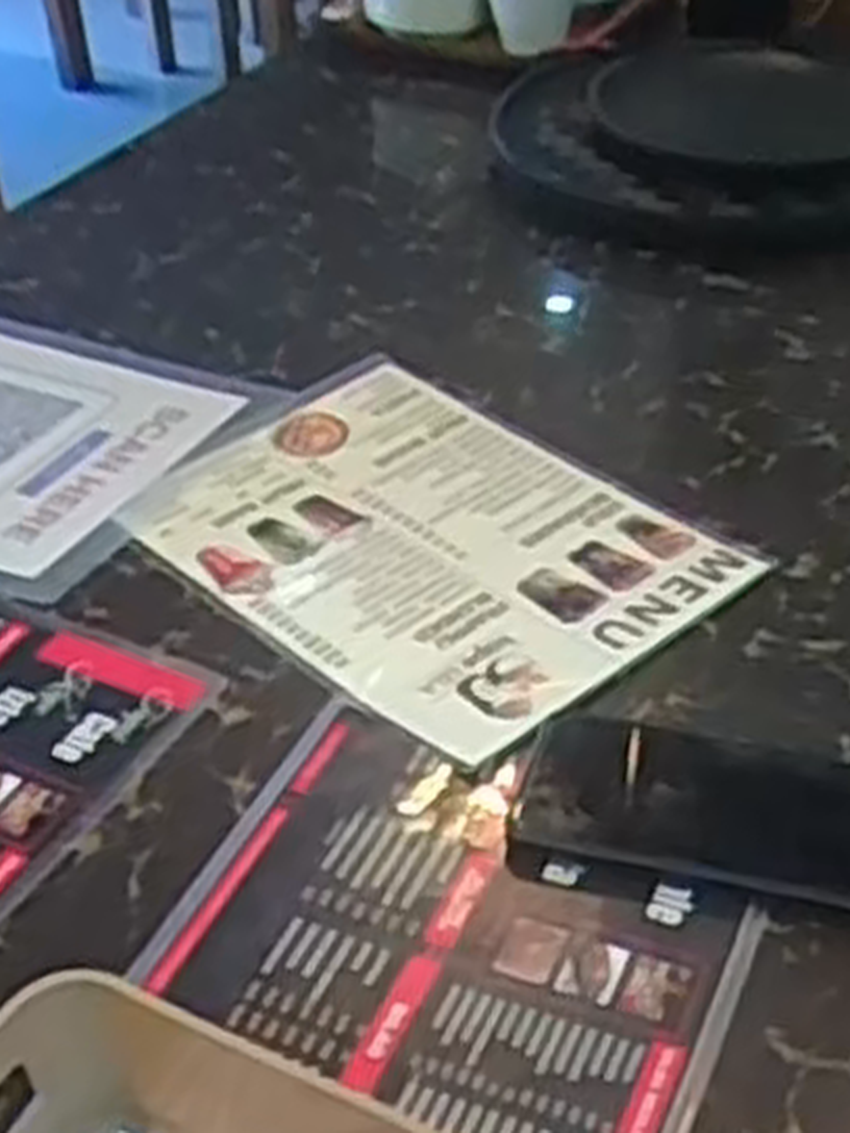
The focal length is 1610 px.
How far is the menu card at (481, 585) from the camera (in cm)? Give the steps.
Edge pixels: (120, 515), (767, 569)
Physical size: about 33.4 cm
Size in the image = sqrt((767 - 120)^2 + (569 - 515)^2) = 649 px
Distance = focal length * physical size / size in the image = 1610 * 33.4 / 649 = 82.9 cm
